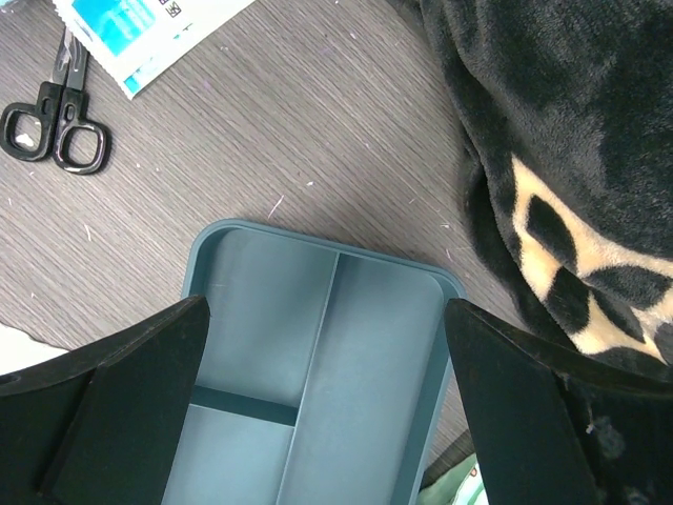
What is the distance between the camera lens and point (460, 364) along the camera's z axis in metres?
0.13

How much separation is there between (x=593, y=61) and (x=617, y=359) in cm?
17.0

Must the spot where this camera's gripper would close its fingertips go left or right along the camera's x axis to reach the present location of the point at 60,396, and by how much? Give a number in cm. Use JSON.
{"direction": "left", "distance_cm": 4.4}

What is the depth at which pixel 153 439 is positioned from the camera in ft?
0.35

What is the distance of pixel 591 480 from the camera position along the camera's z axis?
0.07 metres

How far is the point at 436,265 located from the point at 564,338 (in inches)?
3.39

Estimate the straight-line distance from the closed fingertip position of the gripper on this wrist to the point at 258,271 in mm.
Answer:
110

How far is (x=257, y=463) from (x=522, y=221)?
215 millimetres

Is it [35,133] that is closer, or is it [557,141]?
[557,141]

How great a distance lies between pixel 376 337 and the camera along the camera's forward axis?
0.844 feet

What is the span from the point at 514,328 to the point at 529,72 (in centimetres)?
11.6

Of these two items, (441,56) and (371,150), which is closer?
(441,56)

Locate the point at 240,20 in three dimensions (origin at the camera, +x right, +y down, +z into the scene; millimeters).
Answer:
(-53, -138, 239)

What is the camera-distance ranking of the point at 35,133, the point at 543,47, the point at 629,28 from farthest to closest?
the point at 35,133 > the point at 543,47 > the point at 629,28

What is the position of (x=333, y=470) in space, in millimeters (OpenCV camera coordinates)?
(2, 137, 263)

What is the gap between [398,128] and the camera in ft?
0.81

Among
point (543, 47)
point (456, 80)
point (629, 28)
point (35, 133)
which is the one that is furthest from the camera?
point (35, 133)

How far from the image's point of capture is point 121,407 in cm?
9.0

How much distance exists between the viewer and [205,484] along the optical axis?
0.26 meters

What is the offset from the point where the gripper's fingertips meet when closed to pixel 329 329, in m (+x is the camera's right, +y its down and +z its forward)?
(0.001, 0.027, 0.106)

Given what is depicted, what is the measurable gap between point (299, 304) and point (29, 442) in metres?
0.19

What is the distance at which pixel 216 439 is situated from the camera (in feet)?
0.84

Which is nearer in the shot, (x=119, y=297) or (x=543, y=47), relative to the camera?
(x=543, y=47)

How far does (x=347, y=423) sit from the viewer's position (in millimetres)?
261

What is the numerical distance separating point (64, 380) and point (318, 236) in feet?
0.61

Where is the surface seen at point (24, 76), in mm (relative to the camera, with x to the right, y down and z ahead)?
(-178, -105, 238)

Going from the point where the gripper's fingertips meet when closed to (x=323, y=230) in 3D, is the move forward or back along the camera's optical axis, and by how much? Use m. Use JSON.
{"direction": "forward", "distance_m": 0.101}
